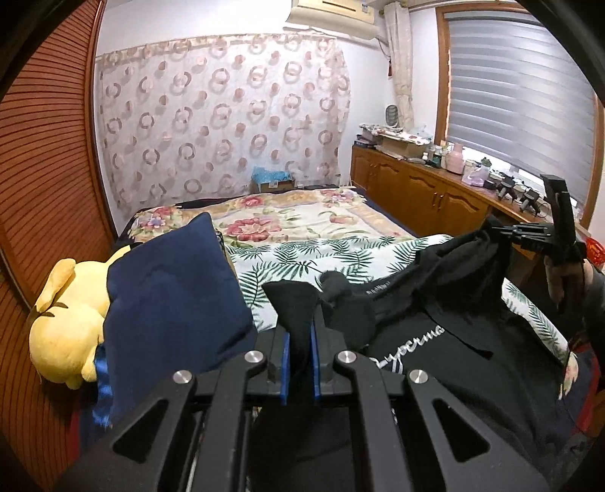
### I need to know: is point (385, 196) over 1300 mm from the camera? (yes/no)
Yes.

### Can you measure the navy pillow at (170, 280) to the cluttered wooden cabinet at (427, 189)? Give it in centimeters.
Between the navy pillow at (170, 280) and the cluttered wooden cabinet at (427, 189), the distance is 169.5 cm.

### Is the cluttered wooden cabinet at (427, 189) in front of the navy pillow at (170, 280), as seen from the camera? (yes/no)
No.

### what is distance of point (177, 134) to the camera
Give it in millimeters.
Looking through the camera, point (177, 134) is about 1539 mm away.

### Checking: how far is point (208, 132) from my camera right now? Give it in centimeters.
In this image, the depth of point (208, 132) is roughly 164.0 cm.

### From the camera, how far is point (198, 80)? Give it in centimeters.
The camera sees point (198, 80) at a depth of 136.2 cm.

